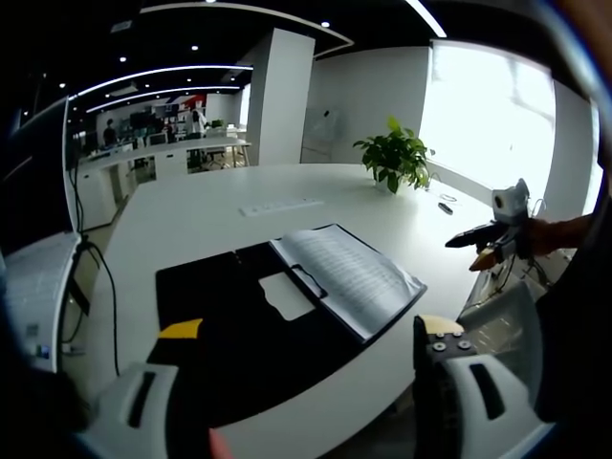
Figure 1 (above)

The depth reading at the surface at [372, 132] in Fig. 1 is 2.68 m.
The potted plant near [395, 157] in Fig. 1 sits 0.83 m from the camera.
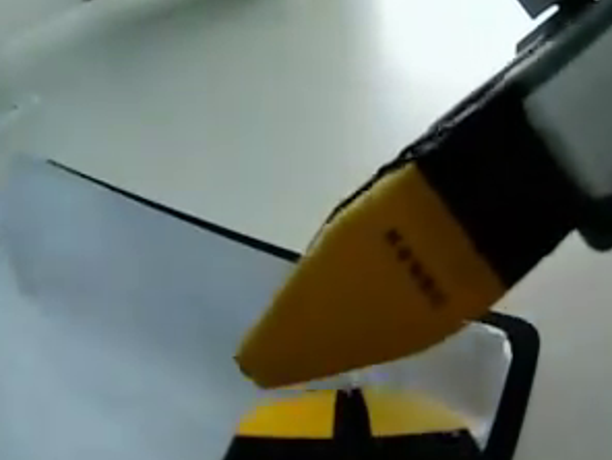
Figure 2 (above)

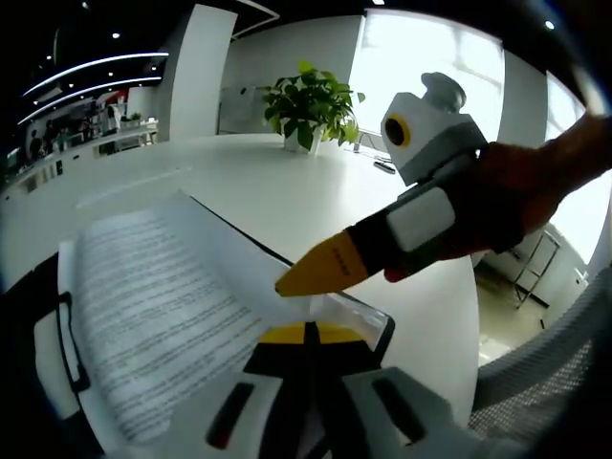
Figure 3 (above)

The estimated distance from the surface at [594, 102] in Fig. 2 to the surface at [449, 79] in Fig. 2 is 0.26 m.
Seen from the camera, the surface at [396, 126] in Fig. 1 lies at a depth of 0.85 m.
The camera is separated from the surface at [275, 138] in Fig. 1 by 2.79 m.
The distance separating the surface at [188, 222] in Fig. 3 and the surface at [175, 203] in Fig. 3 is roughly 0.07 m.
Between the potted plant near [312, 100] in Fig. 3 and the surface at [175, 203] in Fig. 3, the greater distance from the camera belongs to the potted plant near [312, 100] in Fig. 3.
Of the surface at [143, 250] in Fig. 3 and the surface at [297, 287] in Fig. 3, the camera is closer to the surface at [297, 287] in Fig. 3.
